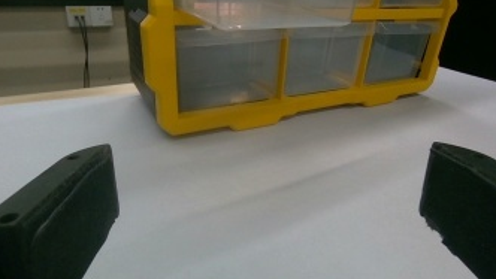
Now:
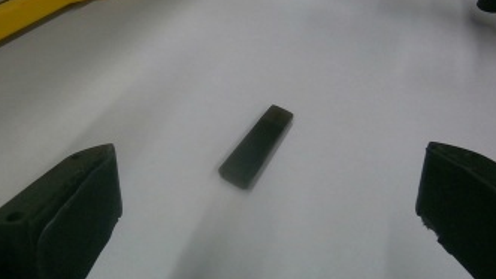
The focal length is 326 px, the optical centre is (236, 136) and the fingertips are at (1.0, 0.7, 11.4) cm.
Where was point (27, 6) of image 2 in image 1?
[327, 97]
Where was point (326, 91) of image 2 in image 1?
out of view
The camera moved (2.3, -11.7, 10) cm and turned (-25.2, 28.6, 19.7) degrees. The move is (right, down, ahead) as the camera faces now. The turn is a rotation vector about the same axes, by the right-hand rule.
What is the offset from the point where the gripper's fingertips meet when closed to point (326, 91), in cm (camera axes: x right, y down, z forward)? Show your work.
Match in image 1: out of view, so can't triangulate
Depth by eye ≈ 23.4 cm
Right of the camera = (x - centre x) · depth / focal length = (326 - 236) · 23.4 / 326 = 6.5 cm
Down from the camera = (y - centre y) · depth / focal length = (91 - 136) · 23.4 / 326 = -3.2 cm
Offset = (right, down, depth) - fingertips = (6.5, -3.2, 23.4) - (1.0, 0.7, 11.4) = (5.5, -3.9, 12.0) cm
Is that point where the fingertips would close? no
